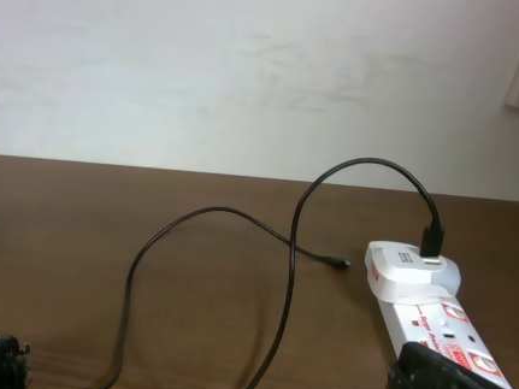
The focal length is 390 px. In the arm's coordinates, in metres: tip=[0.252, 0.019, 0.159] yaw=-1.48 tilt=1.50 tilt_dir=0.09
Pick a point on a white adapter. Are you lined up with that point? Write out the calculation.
White adapter: pixel (414, 282)
Spot straight below the gripper: below the image
Gap right in the image ≈ 0.175 m
Gap up in the image ≈ 0.198 m
Image right, in the arm's axes = (cos(yaw), sin(yaw)) = (cos(-1.48), sin(-1.48)) = (0.091, -0.996)
Image up, in the arm's axes = (-sin(yaw), cos(yaw)) = (0.996, 0.091)
Move = gap right × image right + gap up × image up = 0.175 × (0.091, -0.996) + 0.198 × (0.996, 0.091) = (0.213, -0.156) m
Target = tip + move = (0.252, 0.019) + (0.213, -0.156) = (0.465, -0.137) m
Distance to move = √(0.213² + (-0.156)²) = 0.264 m
Lined up (within 0.02 m)? 0.264 ≥ 0.02, so no
